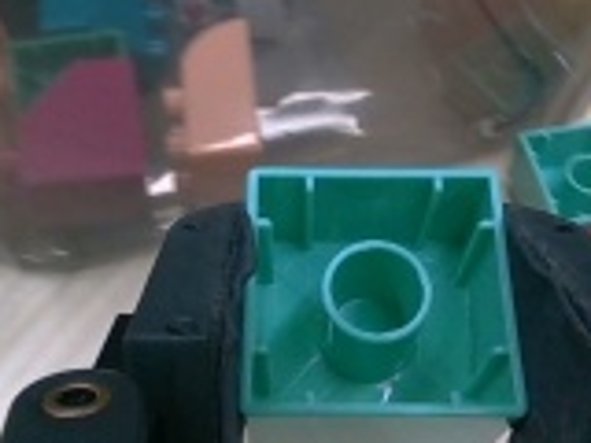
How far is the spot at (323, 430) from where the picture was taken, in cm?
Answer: approx. 9.2 cm
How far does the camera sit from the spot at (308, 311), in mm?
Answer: approx. 103 mm
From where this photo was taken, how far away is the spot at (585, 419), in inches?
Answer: approx. 3.0 in
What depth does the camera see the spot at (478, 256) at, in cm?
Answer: approx. 9.9 cm
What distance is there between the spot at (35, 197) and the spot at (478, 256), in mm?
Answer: approx. 129 mm
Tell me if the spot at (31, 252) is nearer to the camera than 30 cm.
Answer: yes
